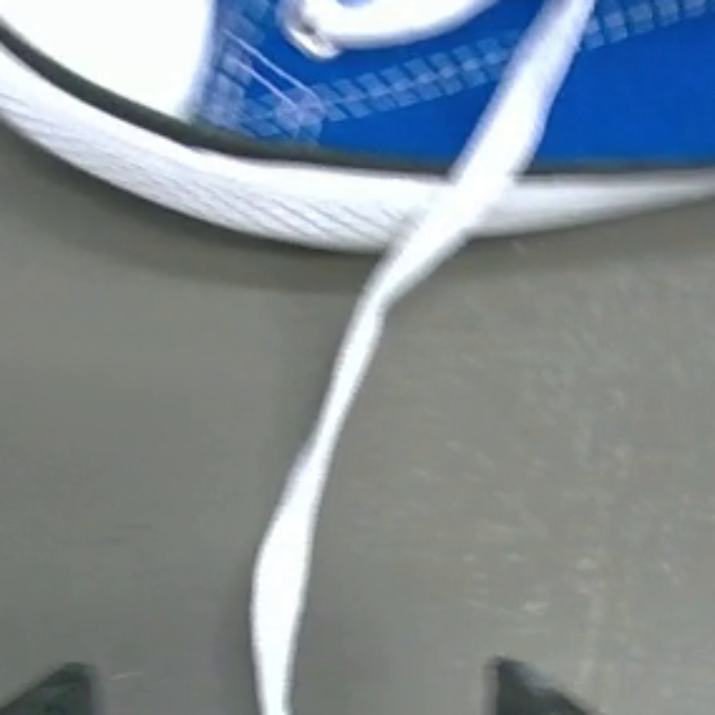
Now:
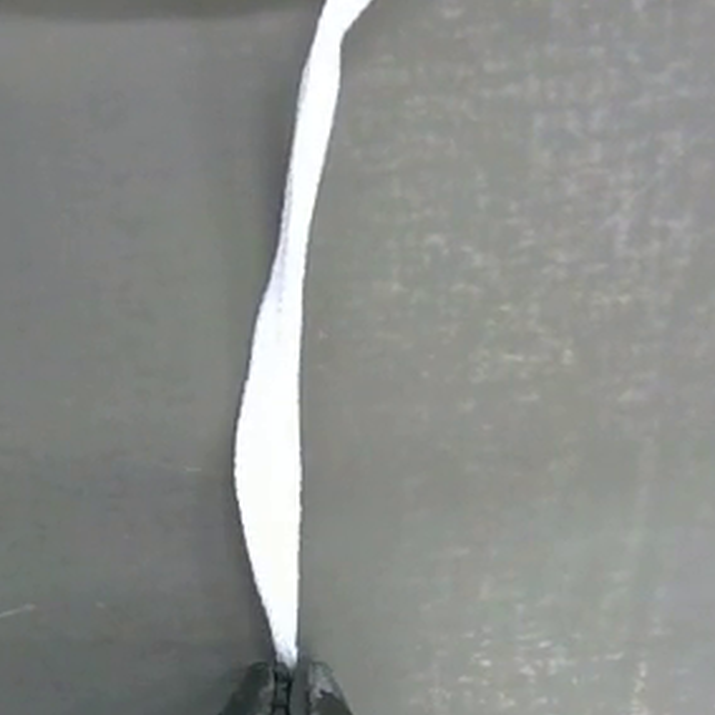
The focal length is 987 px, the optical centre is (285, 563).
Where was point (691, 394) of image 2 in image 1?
[627, 566]
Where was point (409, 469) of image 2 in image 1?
[424, 600]
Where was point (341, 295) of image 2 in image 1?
[386, 475]
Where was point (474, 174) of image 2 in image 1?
[482, 405]
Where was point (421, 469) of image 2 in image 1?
[433, 600]
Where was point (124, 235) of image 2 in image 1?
[244, 421]
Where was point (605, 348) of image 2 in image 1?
[567, 528]
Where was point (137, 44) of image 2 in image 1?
[268, 303]
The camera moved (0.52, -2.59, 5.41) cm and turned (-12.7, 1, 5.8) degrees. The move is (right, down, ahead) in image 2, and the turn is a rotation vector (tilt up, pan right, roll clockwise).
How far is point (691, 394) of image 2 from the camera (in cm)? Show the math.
In image 1: (627, 566)
Lens distortion: small
With the camera's turn undone = (627, 566) rotated by (12.7, -1, -5.8) degrees = (604, 310)
Parallax in x = 604 - 691 = -87 px
Pixels from centre = 604 - 285 = 319 px
Depth = (focal length · move right - pixels from centre · move ahead) / parallax = (987 · 0.52 - 319 · 5.41) / (-87) = (513.24 - 1725.79) / (-87) = -1212.55 / (-87) = 13.9 cm
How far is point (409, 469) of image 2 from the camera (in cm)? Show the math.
In image 1: (424, 600)
Lens distortion: small
With the camera's turn undone = (424, 600) rotated by (12.7, -1, -5.8) degrees = (401, 366)
Parallax in y = 366 - 469 = -103 px
Pixels from centre = 366 - 563 = -197 px
Depth = (focal length · move down - pixels from centre · move ahead) / parallax = (987 · (-2.59) - (-197) · 5.41) / (-103) = (-2556.33 - (-1065.77)) / (-103) = -1490.56 / (-103) = 14.5 cm
